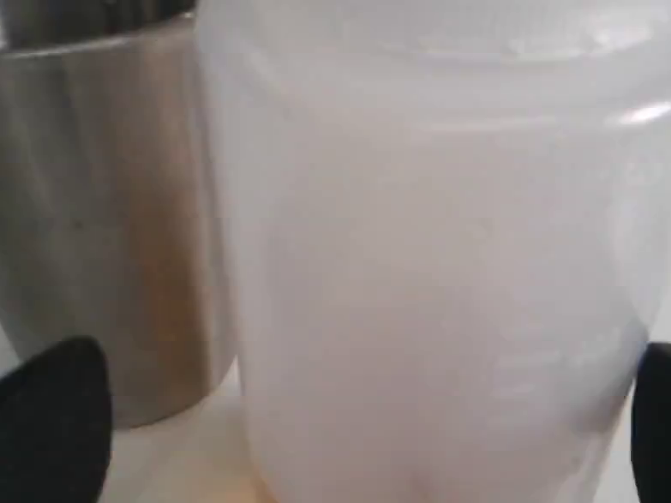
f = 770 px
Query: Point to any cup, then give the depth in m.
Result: [46, 183], 0.151 metres
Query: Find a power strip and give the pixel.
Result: Not visible
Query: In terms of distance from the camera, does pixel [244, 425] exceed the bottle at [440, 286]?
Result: Yes
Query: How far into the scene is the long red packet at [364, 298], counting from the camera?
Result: No long red packet in this image
